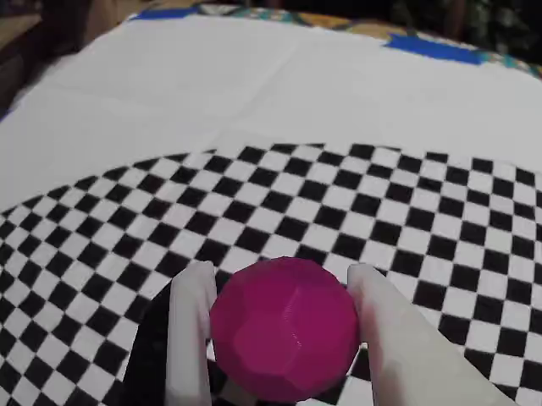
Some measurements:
**Find the real distance, not the image one, between the spot at (49,69) and the spot at (505,195).**
127.0 cm.

**In three-dimensional space, how far apart are the spot at (222,215) and the spot at (334,259)?**
8.8 cm.

**Let me know the depth of the spot at (49,69).**
112.8 cm.

**Where along the depth axis is the spot at (179,63), counting from the camera?**
50.5 cm.

**If you stretched a string from the spot at (77,244) straight to the spot at (179,63), how long would it be?**
27.7 cm.

**What's the range from the camera to the spot at (222,215)?**
32.9 cm.

**Estimate the distance between the camera and the spot at (77,244).**
30.8 cm.

**What's the distance to the spot at (451,283) from the camera position?**
28.2 cm.

